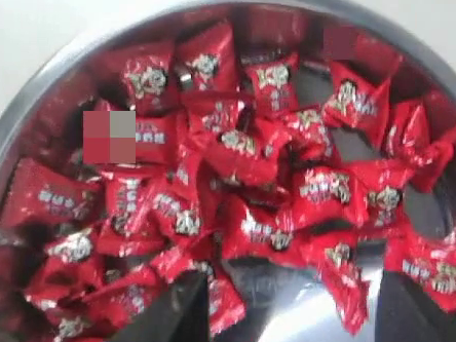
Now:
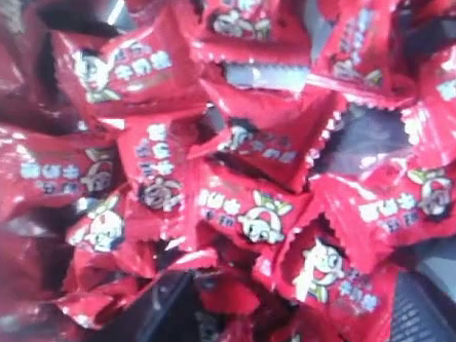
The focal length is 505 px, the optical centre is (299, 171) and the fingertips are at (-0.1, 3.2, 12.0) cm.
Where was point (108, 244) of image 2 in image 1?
[78, 259]
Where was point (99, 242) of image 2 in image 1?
[73, 255]
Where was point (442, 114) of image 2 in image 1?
[298, 203]
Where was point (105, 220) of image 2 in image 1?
[79, 242]
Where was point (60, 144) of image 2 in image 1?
[68, 183]
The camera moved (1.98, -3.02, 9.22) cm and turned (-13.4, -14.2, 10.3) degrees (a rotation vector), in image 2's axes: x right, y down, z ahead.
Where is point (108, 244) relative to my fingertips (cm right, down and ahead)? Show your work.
Same point in image 1: (78, 259)
Lens distortion: small
Corrected for the turn = (78, 259) rotated by (13.4, 14.2, -10.3) degrees = (225, 162)
Disparity in x = 225 − 108 = 117 px
Pixels from centre = 225 − 299 = -74 px
Depth = (focal length × move right − pixels from centre × move ahead) / disparity = (505 × 1.98 − (-74) × 9.22) / 117 = (999.9 − (-682.28)) / 117 = 1682.18 / 117 = 14.4 cm
Right of the camera = (x − centre x) × depth / focal length = (108 − 299) × 14.4 / 505 = -5.4 cm
Down from the camera = (y − centre y) × depth / focal length = (244 − 171) × 14.4 / 505 = 2.1 cm
Offset = (right, down, depth) − fingertips = (-5.4, 2.1, 14.4) − (-0.1, 3.2, 12.0) = (-5.3, -1.1, 2.4) cm
Between the fingers? no
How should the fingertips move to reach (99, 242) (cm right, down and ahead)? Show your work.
Same point in image 1: (73, 255)
Lens distortion: small
Corrected for the turn = (73, 255) rotated by (13.4, 14.2, -10.3) degrees = (220, 159)
Disparity in x = 220 − 99 = 121 px
Pixels from centre = 220 − 299 = -79 px
Depth = (focal length × move right − pixels from centre × move ahead) / disparity = (505 × 1.98 − (-79) × 9.22) / 121 = (999.9 − (-728.38)) / 121 = 1728.28 / 121 = 14.3 cm
Right of the camera = (x − centre x) × depth / focal length = (99 − 299) × 14.3 / 505 = -5.7 cm
Down from the camera = (y − centre y) × depth / focal length = (242 − 171) × 14.3 / 505 = 2.0 cm
Offset = (right, down, depth) − fingertips = (-5.7, 2.0, 14.3) − (-0.1, 3.2, 12.0) = (-5.6, -1.2, 2.3) cm
Between the fingers? no
